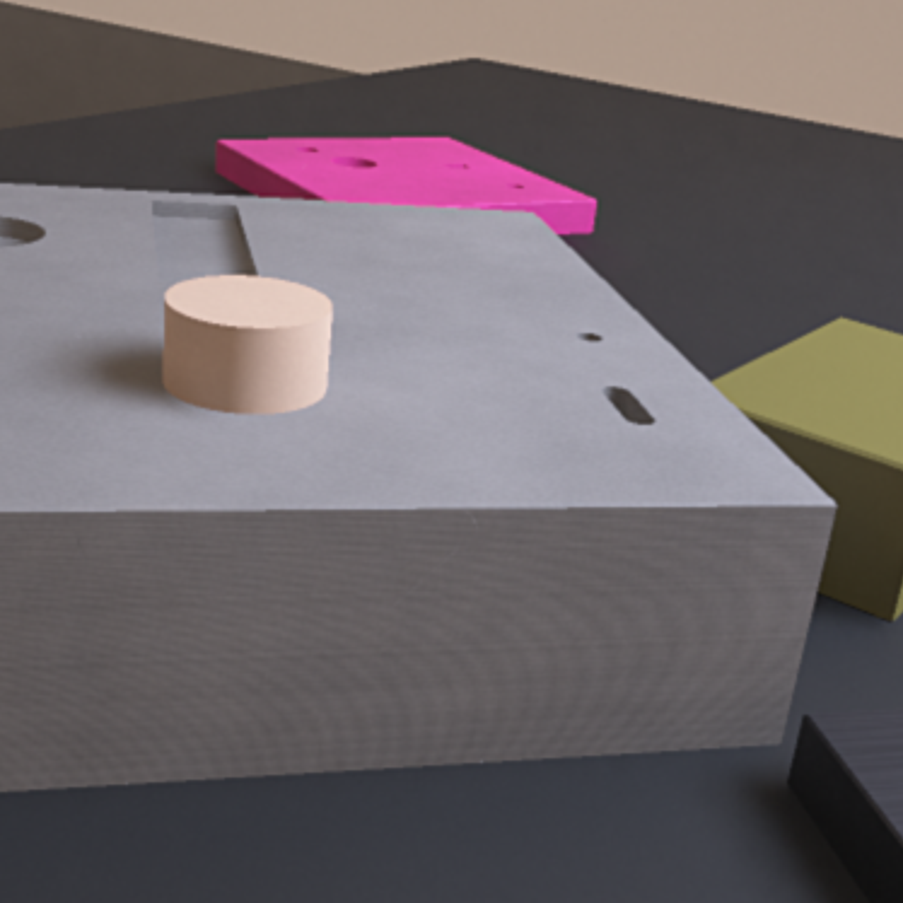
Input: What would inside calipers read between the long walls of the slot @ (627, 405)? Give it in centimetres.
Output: About 0.5 cm.
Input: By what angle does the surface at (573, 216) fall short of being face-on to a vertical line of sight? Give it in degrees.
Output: About 90 degrees.
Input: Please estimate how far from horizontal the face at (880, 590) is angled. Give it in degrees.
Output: About 90 degrees.
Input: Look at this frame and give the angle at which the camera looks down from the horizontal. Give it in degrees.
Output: About 24 degrees.
